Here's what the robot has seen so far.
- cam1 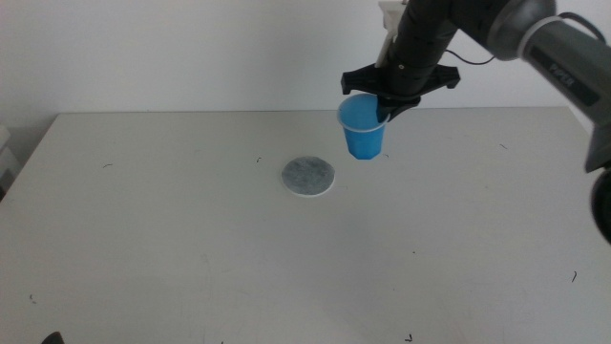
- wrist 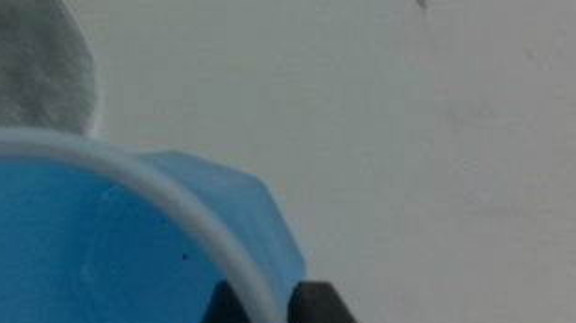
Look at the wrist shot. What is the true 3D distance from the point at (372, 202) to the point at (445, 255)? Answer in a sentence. The estimated distance from the point at (445, 255) to the point at (372, 202) is 3 centimetres.
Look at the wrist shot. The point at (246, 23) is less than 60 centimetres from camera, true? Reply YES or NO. YES
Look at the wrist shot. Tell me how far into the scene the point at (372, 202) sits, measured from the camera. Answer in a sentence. The point at (372, 202) is at a depth of 27 centimetres.
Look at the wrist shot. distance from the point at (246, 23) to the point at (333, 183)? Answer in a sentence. The distance from the point at (246, 23) to the point at (333, 183) is 6 centimetres.
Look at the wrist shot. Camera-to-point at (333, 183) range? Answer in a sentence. Seen from the camera, the point at (333, 183) lies at a depth of 27 centimetres.
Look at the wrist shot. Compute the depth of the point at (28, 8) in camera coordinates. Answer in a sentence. The camera is separated from the point at (28, 8) by 24 centimetres.
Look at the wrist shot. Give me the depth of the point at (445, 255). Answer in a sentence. The distance from the camera to the point at (445, 255) is 27 centimetres.
